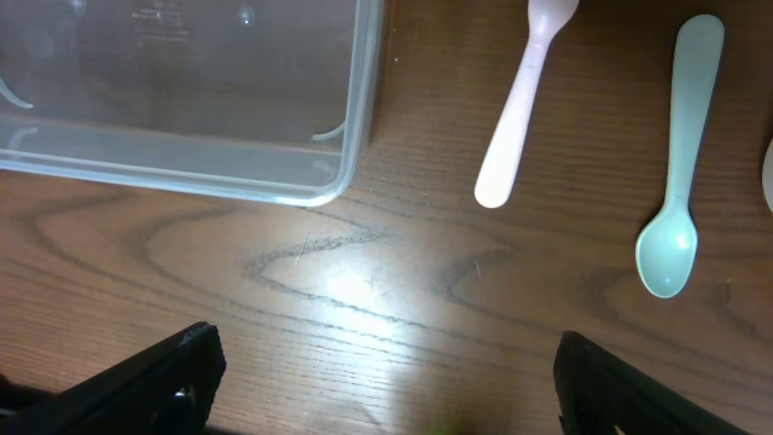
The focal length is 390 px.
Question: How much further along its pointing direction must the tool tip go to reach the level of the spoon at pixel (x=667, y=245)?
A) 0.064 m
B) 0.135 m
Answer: B) 0.135 m

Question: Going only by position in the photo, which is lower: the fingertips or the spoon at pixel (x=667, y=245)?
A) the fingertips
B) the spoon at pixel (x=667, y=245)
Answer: A) the fingertips

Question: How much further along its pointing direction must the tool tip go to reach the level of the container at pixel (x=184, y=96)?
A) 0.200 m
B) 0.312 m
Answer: A) 0.200 m

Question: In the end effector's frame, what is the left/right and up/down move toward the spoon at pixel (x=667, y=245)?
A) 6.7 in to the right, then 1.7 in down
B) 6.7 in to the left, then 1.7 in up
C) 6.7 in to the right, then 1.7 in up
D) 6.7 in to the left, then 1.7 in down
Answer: A) 6.7 in to the right, then 1.7 in down

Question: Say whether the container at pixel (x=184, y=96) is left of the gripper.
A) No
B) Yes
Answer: B) Yes

